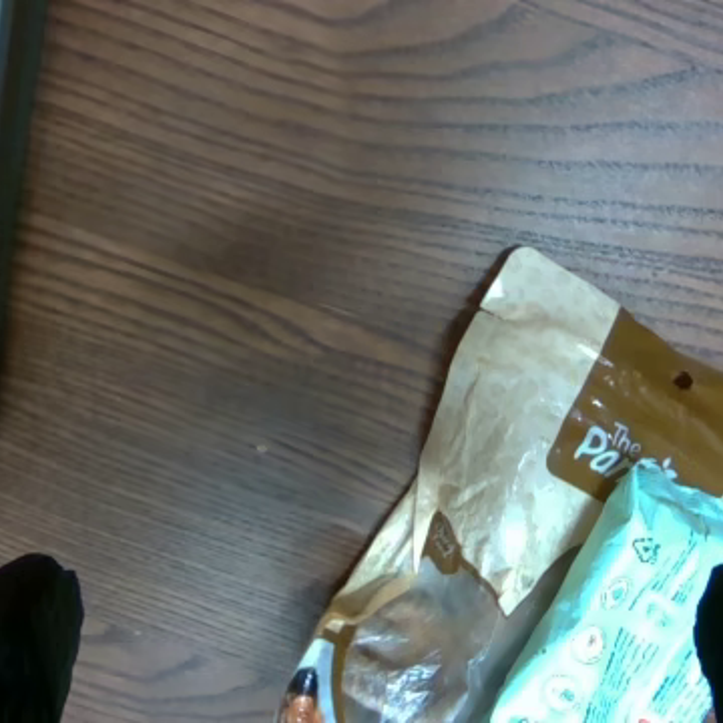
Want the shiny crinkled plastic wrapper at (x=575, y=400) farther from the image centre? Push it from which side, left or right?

Left

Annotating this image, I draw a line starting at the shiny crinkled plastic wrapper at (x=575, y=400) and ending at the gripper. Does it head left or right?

Left

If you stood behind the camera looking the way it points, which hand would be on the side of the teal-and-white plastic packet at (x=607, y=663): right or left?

Right

